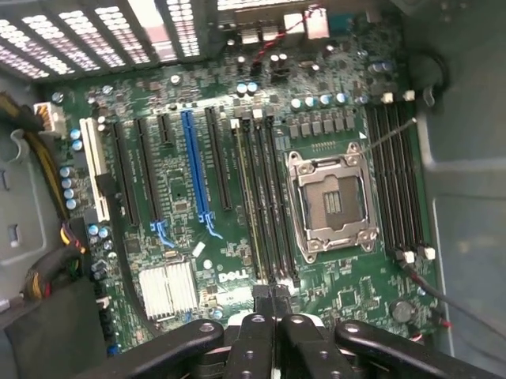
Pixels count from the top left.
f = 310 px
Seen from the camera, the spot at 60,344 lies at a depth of nineteen centimetres.
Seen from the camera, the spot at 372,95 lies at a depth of twenty-eight centimetres.
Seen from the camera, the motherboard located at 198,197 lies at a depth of twenty-seven centimetres.
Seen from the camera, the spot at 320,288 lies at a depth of twenty-nine centimetres.
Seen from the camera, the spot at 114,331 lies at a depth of twenty-seven centimetres.
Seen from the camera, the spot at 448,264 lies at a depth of twenty-eight centimetres.
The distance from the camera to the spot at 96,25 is nineteen centimetres.
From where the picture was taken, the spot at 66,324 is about twenty-one centimetres away.
